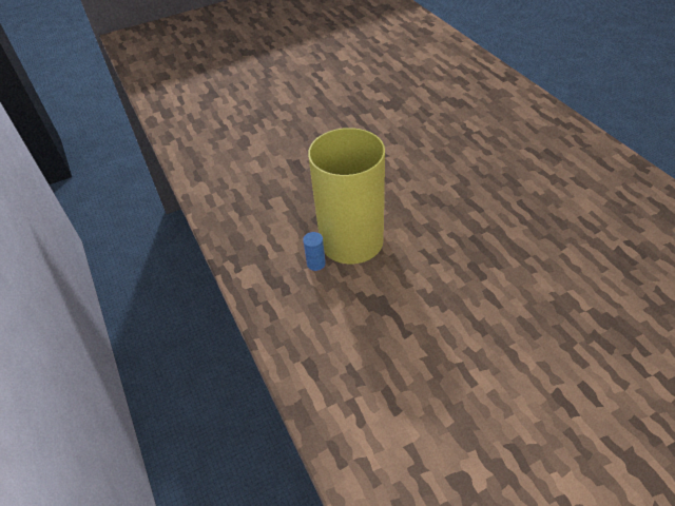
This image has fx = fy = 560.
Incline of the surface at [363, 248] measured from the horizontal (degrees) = 89
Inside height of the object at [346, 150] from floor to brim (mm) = 173
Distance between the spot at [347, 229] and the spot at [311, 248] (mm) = 61
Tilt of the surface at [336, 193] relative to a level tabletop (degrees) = 90
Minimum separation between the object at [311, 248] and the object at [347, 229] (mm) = 7
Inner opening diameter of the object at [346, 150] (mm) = 101
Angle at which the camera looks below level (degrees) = 48
